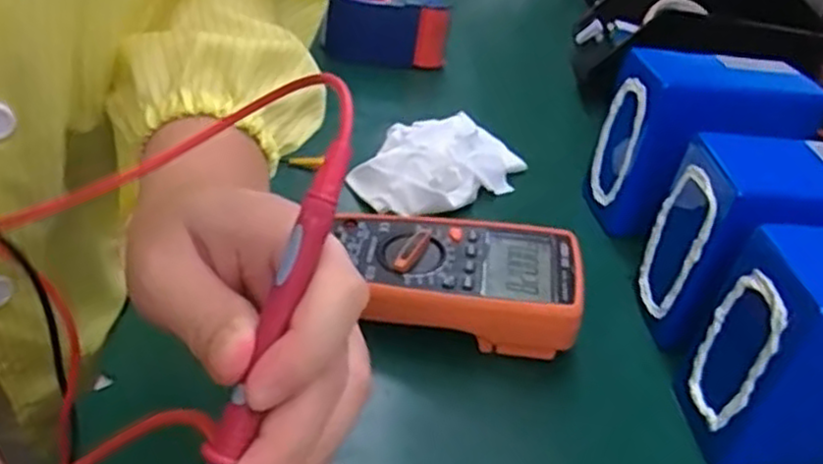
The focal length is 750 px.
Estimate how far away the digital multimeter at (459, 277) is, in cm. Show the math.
Edges: (333, 232), (582, 257)
Real size ~ 17.5 cm
Size in the image = sqrt((582 - 333)**2 + (257 - 232)**2) = 250 px
Depth = focal length * real size / size in the image = 750 * 17.5 / 250 = 52.5 cm
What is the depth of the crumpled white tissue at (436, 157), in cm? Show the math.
Edges: (350, 187), (520, 157)
Real size ~ 15.2 cm
Size in the image = sqrt((520 - 350)**2 + (187 - 157)**2) = 173 px
Depth = focal length * real size / size in the image = 750 * 15.2 / 173 = 65.9 cm
